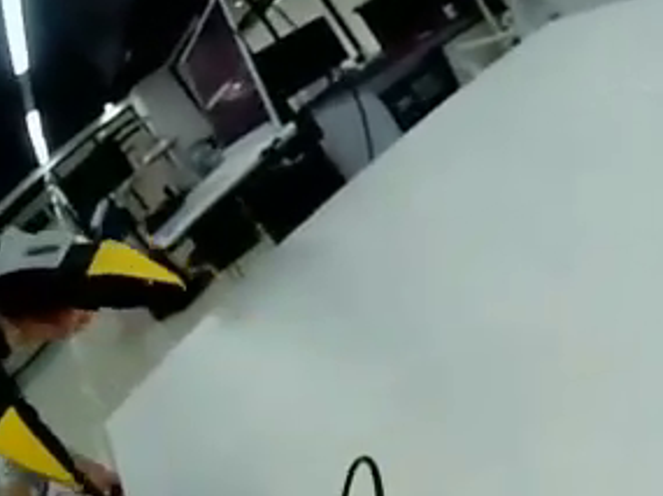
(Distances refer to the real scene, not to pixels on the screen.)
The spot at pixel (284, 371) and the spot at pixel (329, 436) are 103 mm apart.
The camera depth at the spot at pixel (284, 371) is 375 mm.
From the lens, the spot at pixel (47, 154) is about 4849 mm away.
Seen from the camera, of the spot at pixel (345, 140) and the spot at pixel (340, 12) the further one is the spot at pixel (340, 12).
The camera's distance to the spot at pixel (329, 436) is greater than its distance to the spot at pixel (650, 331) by 83 mm.
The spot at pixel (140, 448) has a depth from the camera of 418 mm.
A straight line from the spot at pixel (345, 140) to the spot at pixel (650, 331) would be 2016 mm long.
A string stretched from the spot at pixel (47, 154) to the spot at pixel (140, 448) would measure 5520 mm.
